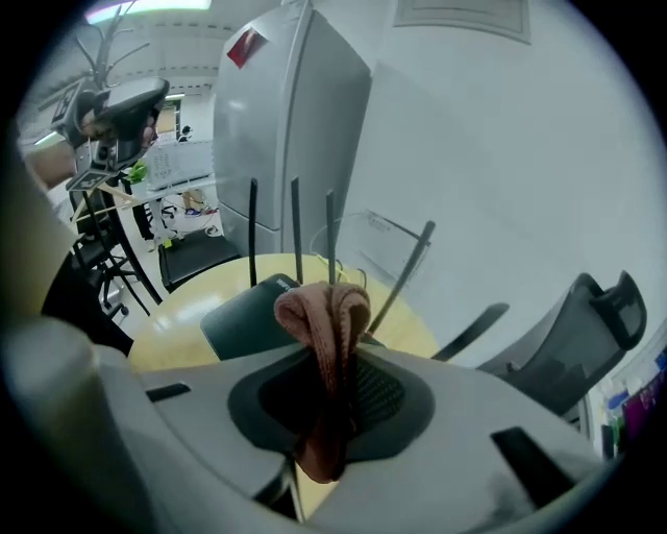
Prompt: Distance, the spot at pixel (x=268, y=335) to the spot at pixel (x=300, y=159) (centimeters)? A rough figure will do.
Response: 57

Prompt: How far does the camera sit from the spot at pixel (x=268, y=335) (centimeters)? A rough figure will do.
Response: 20

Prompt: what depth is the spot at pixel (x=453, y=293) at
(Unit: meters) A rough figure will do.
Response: 0.48

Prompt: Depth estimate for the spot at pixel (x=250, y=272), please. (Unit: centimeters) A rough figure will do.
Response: 26

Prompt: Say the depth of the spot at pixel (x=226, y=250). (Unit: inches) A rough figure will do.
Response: 29

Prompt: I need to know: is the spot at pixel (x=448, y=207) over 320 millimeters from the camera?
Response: yep

